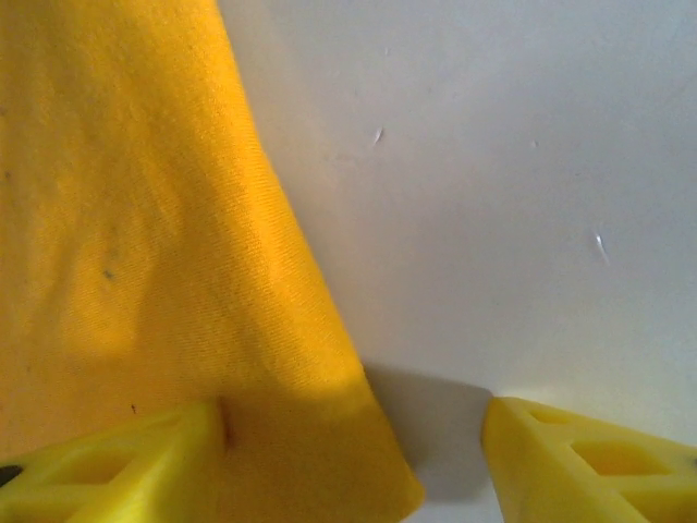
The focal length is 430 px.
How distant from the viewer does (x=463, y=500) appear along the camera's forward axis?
0.10 meters

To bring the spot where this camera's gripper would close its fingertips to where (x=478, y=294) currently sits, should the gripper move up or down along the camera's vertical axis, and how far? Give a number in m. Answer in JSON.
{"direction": "up", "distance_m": 0.028}

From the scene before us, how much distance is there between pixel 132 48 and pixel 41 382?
0.296 feet

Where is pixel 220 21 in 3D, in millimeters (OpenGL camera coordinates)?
(-26, 48, -85)

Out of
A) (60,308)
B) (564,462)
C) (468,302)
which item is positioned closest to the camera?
(564,462)

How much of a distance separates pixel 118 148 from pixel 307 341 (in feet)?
0.19

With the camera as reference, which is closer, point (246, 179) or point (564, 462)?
point (564, 462)

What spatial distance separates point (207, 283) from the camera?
0.09 metres

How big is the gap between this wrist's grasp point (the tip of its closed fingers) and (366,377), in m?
0.01

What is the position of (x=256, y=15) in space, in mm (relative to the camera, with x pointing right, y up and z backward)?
(-19, 49, -85)

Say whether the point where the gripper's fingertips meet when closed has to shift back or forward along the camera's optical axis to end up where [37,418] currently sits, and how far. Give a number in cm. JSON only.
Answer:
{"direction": "forward", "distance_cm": 2.4}

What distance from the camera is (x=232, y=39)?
0.09 meters

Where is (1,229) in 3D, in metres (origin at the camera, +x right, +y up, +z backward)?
(-0.086, 0.008, -0.104)

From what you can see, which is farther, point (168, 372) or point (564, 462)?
point (168, 372)

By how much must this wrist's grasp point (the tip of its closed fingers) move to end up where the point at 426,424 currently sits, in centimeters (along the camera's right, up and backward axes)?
(1.6, -0.2, -0.4)

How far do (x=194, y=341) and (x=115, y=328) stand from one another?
0.02 m

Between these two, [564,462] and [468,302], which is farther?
[468,302]

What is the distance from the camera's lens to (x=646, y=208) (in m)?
0.07

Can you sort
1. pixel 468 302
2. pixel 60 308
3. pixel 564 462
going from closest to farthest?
pixel 564 462 → pixel 468 302 → pixel 60 308

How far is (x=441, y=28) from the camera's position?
0.07 metres

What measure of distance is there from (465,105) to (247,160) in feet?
0.14

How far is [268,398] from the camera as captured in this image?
9.3 centimetres

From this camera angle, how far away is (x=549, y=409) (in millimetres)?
82

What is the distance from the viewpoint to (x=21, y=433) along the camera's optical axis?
0.12 metres

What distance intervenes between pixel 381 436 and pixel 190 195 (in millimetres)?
67

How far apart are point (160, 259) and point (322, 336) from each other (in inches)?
1.60

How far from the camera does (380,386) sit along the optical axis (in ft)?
0.33
